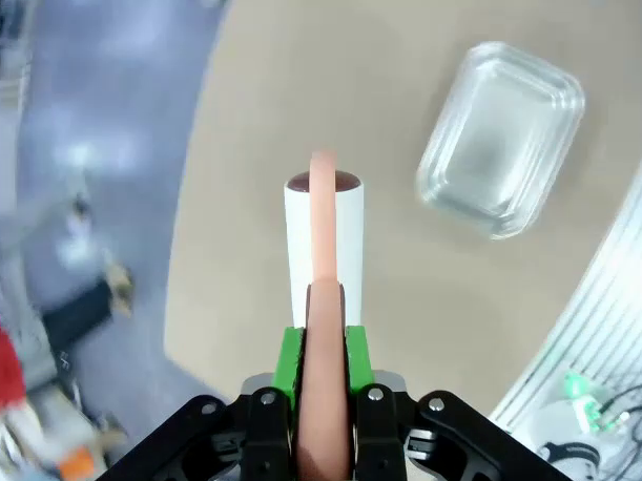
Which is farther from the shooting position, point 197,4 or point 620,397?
point 197,4

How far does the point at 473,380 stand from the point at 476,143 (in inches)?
12.82

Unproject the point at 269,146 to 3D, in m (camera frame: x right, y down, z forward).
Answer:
(-0.071, -0.130, 0.511)

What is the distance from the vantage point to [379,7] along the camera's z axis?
0.401 metres

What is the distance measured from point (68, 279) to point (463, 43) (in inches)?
116.71

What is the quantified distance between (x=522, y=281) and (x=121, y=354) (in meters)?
2.730

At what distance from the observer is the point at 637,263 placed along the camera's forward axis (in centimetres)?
47.2

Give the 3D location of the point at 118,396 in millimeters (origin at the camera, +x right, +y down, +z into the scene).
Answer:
(-1682, 1286, 2666)

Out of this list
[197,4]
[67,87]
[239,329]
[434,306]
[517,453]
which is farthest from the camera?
[67,87]

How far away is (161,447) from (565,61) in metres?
0.482

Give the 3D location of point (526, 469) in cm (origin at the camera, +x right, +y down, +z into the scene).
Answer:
(5.1, 5.7, 7.2)

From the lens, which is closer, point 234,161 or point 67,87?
point 234,161

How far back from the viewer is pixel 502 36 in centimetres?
35.7

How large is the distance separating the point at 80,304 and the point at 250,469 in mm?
2186

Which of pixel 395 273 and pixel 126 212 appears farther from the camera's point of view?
pixel 126 212

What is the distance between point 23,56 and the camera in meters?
1.998

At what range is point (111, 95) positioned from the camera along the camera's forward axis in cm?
176.7

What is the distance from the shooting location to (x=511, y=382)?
0.468 meters

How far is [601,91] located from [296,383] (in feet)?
1.469

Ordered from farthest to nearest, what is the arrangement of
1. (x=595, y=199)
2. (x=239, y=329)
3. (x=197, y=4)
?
(x=197, y=4), (x=239, y=329), (x=595, y=199)

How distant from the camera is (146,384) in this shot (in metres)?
2.409

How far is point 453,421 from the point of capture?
0.310 ft

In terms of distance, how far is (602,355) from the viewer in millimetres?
529
